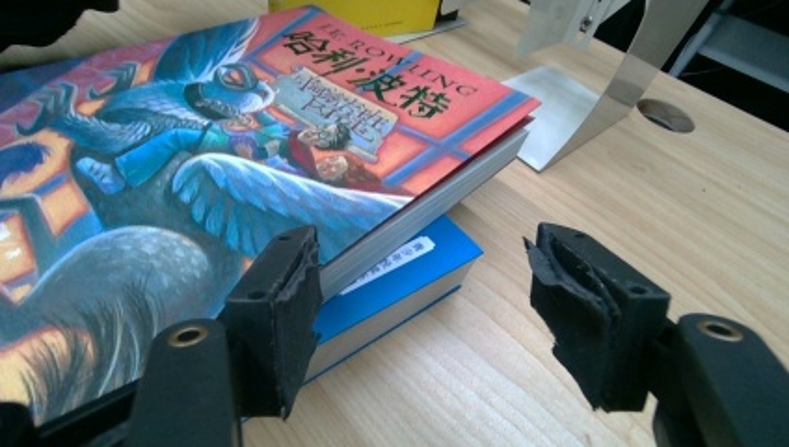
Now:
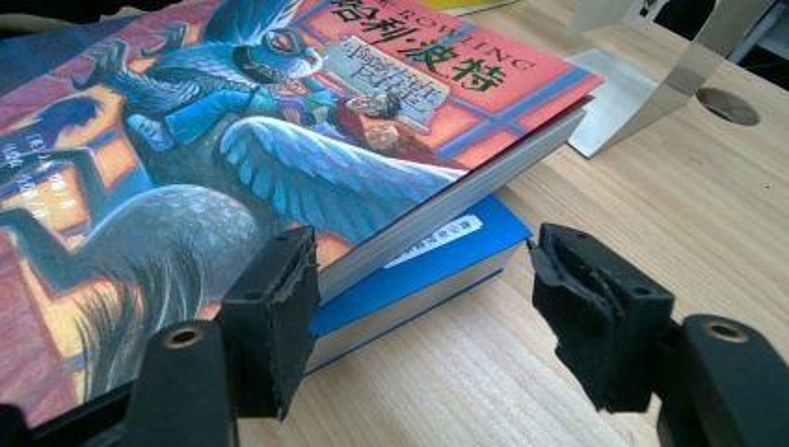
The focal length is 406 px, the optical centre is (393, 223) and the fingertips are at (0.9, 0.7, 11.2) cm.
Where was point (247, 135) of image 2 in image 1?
[199, 172]
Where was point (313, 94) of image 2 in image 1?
[265, 127]
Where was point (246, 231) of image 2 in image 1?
[199, 270]
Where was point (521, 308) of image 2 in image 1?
[480, 322]
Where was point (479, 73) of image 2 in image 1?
[425, 100]
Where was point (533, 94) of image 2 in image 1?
[475, 118]
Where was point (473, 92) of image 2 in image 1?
[419, 119]
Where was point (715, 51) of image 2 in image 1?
[649, 62]
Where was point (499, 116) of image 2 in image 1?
[444, 142]
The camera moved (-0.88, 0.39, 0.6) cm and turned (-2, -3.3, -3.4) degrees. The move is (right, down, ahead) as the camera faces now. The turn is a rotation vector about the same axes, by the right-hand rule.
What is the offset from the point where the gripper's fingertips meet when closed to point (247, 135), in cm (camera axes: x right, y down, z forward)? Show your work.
Same point in image 1: (199, 172)
Lens distortion: small
With the camera's turn undone = (199, 172) rotated by (2, 3.3, 3.4) degrees = (230, 148)
Disparity in x = 230 - 247 = -17 px
Pixels from centre = 230 - 393 = -163 px
Depth = (focal length × move right - pixels from centre × move ahead) / disparity = (406 × (-0.88) - (-163) × 0.6) / (-17) = (-357.28 - (-97.8)) / (-17) = -259.48 / (-17) = 15.3 cm
Right of the camera = (x - centre x) × depth / focal length = (247 - 393) × 15.3 / 406 = -5.5 cm
Down from the camera = (y - centre y) × depth / focal length = (135 - 223) × 15.3 / 406 = -3.3 cm
Offset = (right, down, depth) - fingertips = (-5.5, -3.3, 15.3) - (0.9, 0.7, 11.2) = (-6.4, -4.0, 4.1) cm
Would the fingertips close on that exact spot? no
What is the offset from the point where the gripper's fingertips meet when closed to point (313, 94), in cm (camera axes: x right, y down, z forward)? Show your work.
Same point in image 1: (265, 127)
Lens distortion: small
With the camera's turn undone = (265, 127) rotated by (2, 3.3, 3.4) degrees = (295, 107)
Disparity in x = 295 - 313 = -18 px
Pixels from centre = 295 - 393 = -98 px
Depth = (focal length × move right - pixels from centre × move ahead) / disparity = (406 × (-0.88) - (-98) × 0.6) / (-18) = (-357.28 - (-58.8)) / (-18) = -298.48 / (-18) = 16.6 cm
Right of the camera = (x - centre x) × depth / focal length = (313 - 393) × 16.6 / 406 = -3.3 cm
Down from the camera = (y - centre y) × depth / focal length = (94 - 223) × 16.6 / 406 = -5.3 cm
Offset = (right, down, depth) - fingertips = (-3.3, -5.3, 16.6) - (0.9, 0.7, 11.2) = (-4.2, -6.0, 5.4) cm
Would the fingertips close on that exact spot? no
